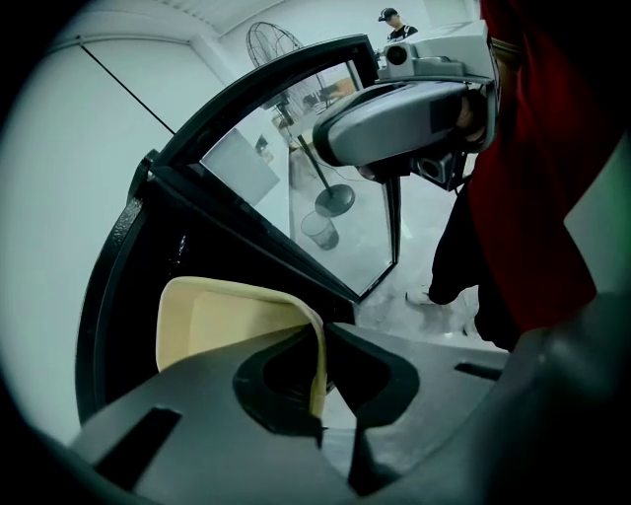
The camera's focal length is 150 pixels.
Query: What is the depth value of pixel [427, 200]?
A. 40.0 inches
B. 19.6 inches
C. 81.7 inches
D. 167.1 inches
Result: A. 40.0 inches
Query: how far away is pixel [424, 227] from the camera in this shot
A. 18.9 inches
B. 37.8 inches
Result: B. 37.8 inches
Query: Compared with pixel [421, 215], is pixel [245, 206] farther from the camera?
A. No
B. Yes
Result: A. No
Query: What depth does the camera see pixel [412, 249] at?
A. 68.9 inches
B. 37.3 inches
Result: B. 37.3 inches
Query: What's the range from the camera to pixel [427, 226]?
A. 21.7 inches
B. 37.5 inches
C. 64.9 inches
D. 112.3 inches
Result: B. 37.5 inches
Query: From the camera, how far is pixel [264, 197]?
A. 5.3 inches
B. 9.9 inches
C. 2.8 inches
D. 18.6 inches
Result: B. 9.9 inches
